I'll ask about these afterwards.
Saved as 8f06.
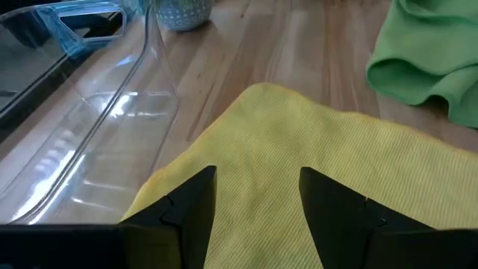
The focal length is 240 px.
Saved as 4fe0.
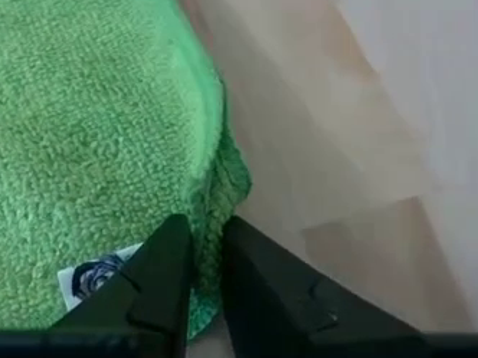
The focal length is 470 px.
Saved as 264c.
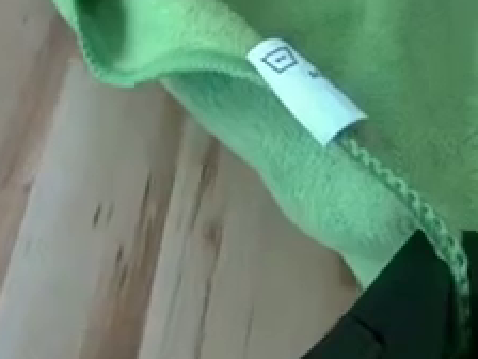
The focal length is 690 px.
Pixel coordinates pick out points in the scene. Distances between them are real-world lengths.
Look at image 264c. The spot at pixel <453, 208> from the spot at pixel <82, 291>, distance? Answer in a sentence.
As the crow flies, the spot at pixel <453, 208> to the spot at pixel <82, 291> is 4.6 inches.
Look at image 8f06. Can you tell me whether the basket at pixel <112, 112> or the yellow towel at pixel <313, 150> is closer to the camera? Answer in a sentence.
Of the basket at pixel <112, 112> and the yellow towel at pixel <313, 150>, the shallower in depth is the yellow towel.
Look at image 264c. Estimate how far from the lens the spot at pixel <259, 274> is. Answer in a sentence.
Along the camera's viewing axis, the spot at pixel <259, 274> is 8.9 inches out.
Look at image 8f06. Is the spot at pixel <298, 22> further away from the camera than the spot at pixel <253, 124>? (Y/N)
Y.
